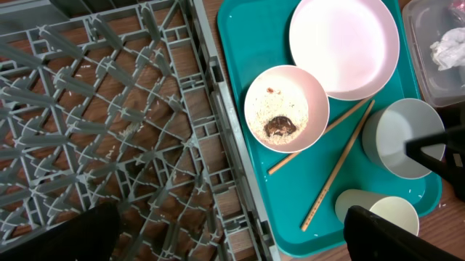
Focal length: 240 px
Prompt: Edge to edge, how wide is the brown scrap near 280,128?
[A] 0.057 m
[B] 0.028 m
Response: B

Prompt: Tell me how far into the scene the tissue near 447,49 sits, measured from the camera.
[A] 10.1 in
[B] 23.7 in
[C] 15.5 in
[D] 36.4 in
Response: C

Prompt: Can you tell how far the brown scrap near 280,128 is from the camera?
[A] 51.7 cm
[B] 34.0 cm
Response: B

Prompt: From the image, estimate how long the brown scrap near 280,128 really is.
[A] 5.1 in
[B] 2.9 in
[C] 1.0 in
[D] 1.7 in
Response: D

